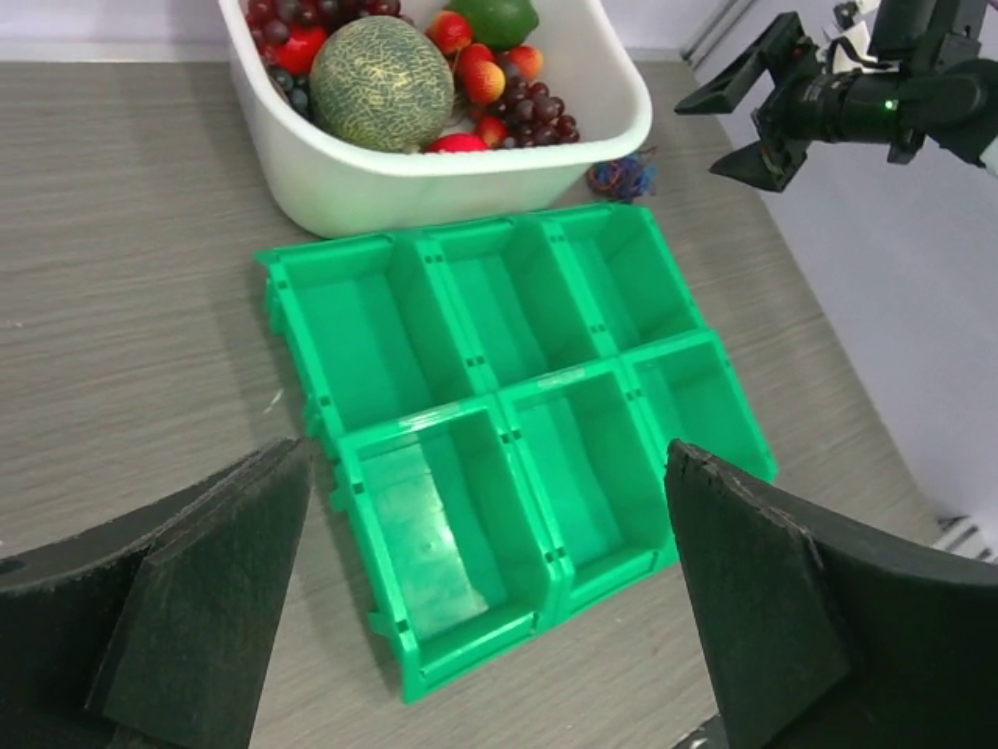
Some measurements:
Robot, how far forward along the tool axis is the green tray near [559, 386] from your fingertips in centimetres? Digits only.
21.7
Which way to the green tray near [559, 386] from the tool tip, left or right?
right
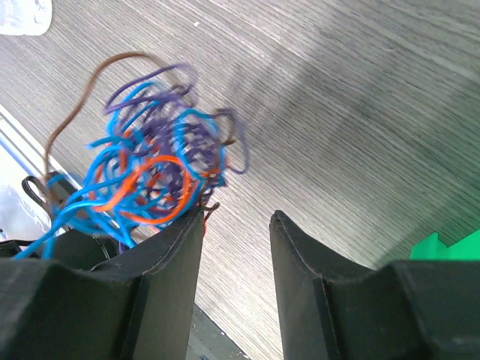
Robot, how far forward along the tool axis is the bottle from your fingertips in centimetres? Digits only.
16.4
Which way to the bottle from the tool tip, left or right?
left
